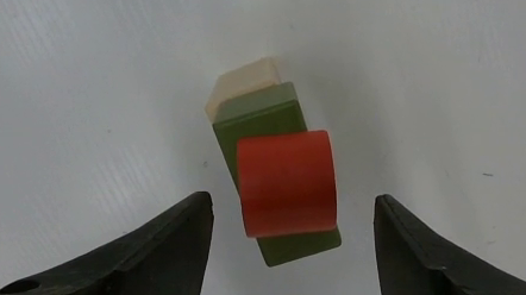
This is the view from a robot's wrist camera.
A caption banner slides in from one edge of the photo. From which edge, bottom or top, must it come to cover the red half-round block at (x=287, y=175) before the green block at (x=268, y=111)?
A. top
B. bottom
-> B
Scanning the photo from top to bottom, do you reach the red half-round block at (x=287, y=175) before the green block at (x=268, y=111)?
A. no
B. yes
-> A
